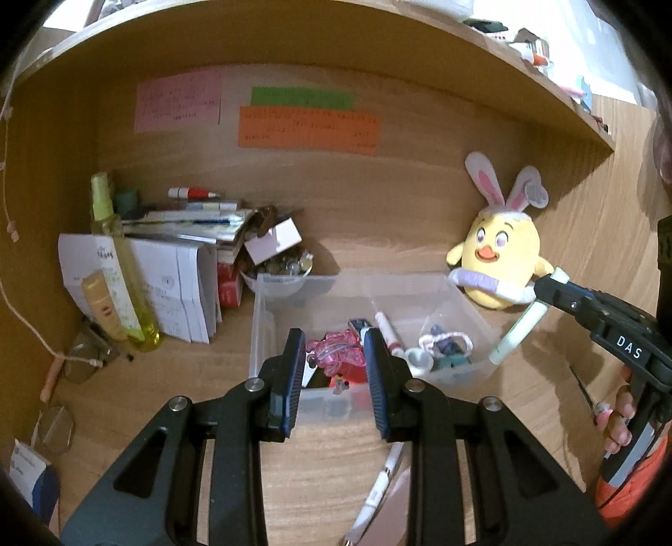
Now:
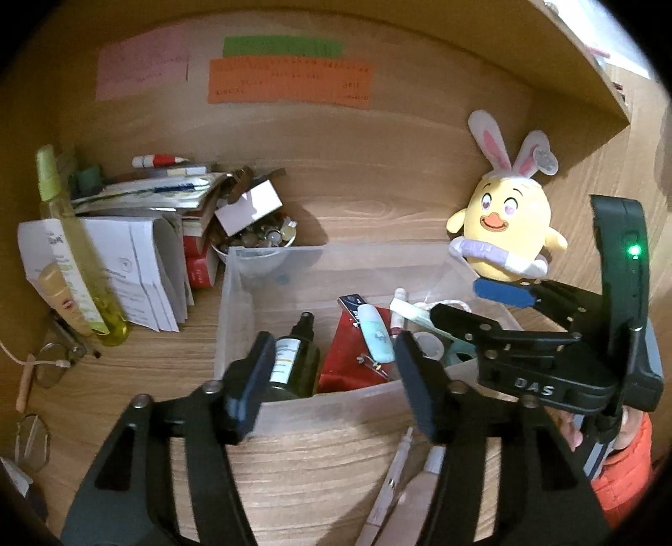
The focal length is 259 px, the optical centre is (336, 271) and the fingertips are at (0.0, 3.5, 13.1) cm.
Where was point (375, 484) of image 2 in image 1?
[373, 472]
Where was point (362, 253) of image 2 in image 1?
[369, 283]
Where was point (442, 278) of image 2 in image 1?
[440, 305]
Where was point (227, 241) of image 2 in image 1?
[253, 269]
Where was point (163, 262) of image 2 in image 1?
[202, 282]
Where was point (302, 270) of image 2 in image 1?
[318, 296]
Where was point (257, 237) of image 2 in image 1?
[279, 267]
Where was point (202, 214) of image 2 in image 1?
[235, 245]
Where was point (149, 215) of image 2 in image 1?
[192, 243]
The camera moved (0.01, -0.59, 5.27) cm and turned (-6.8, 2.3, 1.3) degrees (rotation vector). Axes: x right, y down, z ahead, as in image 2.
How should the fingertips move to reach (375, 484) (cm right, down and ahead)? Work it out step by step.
Same point in image 1: (373, 472)
Lens distortion: too large to triangulate
Estimated depth ≈ 14.9 cm
Right of the camera ≈ 3.1 cm
Down from the camera ≈ 16.5 cm
Offset = (right, down, depth) − fingertips = (3.1, 16.5, 14.9) − (0.0, 3.5, 13.1) = (3.1, 13.0, 1.8) cm
If I closed now, would that point be between the fingertips? no
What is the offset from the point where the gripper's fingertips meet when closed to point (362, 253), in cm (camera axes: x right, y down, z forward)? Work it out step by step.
Same point in image 1: (369, 283)
Lens distortion: small
Without the rotation = (369, 283) rotated by (6.8, -2.3, -1.3) degrees = (358, 252)
Shift in x = 358 − 362 = -4 px, too small to triangulate
Estimated depth ≈ 27.3 cm
Right of the camera = (x − centre x) × depth ÷ focal length = (362 − 336) × 27.3 ÷ 259 = 2.7 cm
Down from the camera = (y − centre y) × depth ÷ focal length = (253 − 271) × 27.3 ÷ 259 = -1.9 cm
Offset = (right, down, depth) − fingertips = (2.7, -1.9, 27.3) − (0.0, 3.5, 13.1) = (2.7, -5.4, 14.2) cm
If I closed now, would that point be between the fingertips? no
